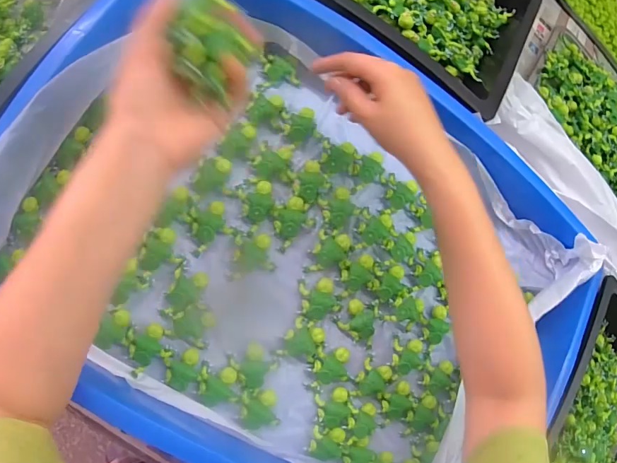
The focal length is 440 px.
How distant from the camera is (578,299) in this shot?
0.447m

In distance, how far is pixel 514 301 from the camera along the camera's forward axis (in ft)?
1.029

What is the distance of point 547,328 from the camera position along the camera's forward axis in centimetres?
44.9

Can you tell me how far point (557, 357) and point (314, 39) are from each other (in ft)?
1.429

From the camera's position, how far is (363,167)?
0.438 metres

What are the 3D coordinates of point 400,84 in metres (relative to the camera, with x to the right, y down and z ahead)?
(0.070, -0.112, 0.312)

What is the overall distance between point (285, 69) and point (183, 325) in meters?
0.273

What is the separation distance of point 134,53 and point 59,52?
131 millimetres

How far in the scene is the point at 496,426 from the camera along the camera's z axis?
0.296 metres

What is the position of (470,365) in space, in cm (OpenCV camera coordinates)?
(13.4, 10.3, 32.5)

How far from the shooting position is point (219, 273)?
397mm

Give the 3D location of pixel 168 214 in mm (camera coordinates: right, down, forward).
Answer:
(-124, -18, 380)

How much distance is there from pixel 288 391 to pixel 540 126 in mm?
418

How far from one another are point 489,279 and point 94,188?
0.281 m

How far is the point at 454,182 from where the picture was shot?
314mm

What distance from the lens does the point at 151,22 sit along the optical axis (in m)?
0.231

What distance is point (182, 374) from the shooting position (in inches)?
14.13
